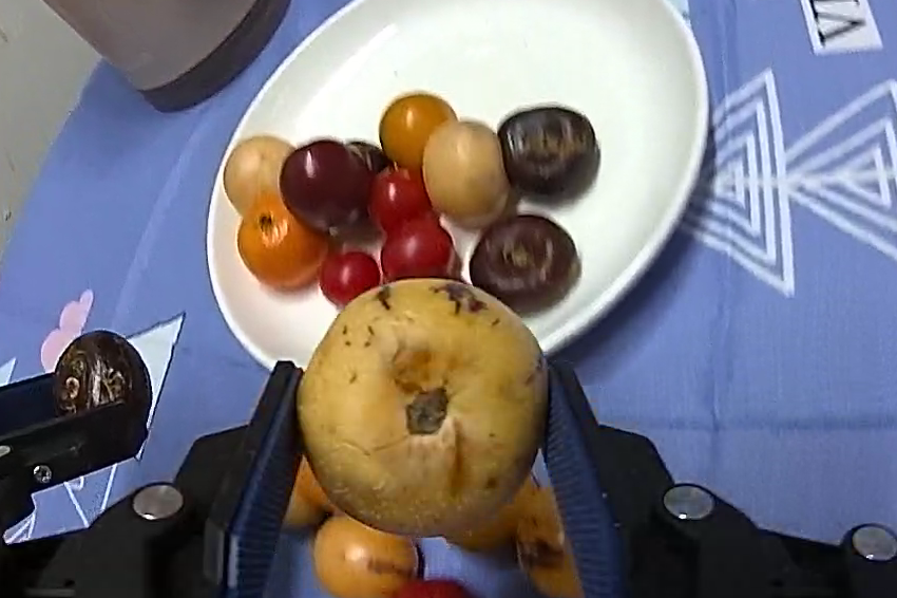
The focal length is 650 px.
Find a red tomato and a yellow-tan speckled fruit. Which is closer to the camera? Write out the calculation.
Red tomato: at (397, 193), depth ≈ 28.8 cm
Yellow-tan speckled fruit: at (420, 403), depth ≈ 10.4 cm
Depths: 10.4 < 28.8
Closer to the camera: yellow-tan speckled fruit
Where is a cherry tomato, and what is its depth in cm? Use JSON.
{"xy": [280, 250], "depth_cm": 29.8}
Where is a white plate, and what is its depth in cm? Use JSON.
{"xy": [509, 26], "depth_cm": 35.0}
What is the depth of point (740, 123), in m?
0.262
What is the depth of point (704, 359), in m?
0.222
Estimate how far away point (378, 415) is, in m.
0.103
